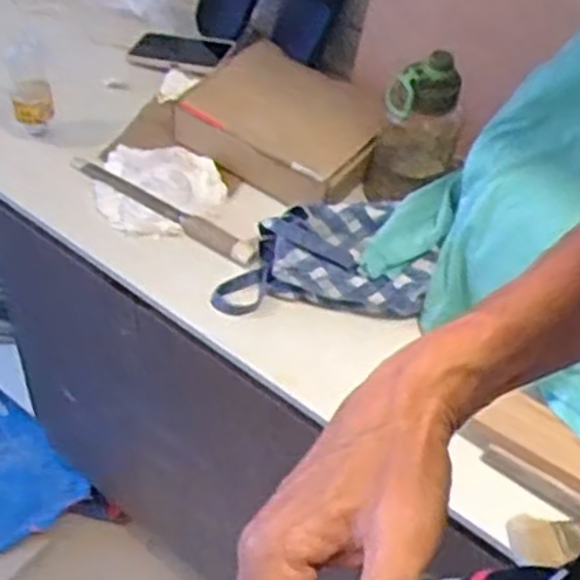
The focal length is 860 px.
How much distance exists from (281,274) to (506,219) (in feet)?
0.930

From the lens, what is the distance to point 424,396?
334 millimetres

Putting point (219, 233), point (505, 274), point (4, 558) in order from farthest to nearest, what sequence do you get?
point (4, 558) → point (219, 233) → point (505, 274)

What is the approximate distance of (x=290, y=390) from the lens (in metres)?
1.036

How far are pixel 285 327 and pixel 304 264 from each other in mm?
85

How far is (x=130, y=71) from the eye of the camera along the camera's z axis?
1446mm

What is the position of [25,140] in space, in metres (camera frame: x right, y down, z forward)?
(-0.409, -0.232, 1.307)

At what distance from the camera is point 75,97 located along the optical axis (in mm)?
1344

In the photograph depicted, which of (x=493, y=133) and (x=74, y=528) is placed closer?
(x=493, y=133)

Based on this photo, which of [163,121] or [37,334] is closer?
[163,121]

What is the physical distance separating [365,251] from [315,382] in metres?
0.181

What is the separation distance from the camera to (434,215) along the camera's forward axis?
1.113 m

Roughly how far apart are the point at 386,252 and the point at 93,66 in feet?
2.111

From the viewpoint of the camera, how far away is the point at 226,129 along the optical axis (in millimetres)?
1245

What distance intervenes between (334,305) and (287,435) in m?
0.194

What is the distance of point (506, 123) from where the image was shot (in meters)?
1.049

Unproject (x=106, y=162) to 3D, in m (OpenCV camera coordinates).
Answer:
(-0.276, -0.192, 1.274)

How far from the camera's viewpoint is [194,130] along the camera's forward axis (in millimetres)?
1265

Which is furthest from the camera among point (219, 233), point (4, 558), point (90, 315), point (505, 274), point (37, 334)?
point (4, 558)

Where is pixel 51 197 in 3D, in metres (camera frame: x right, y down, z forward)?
(-0.335, -0.130, 1.189)

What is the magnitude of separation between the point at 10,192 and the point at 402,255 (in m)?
0.557

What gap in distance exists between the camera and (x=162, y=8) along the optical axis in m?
1.542

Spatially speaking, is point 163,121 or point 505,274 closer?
point 505,274
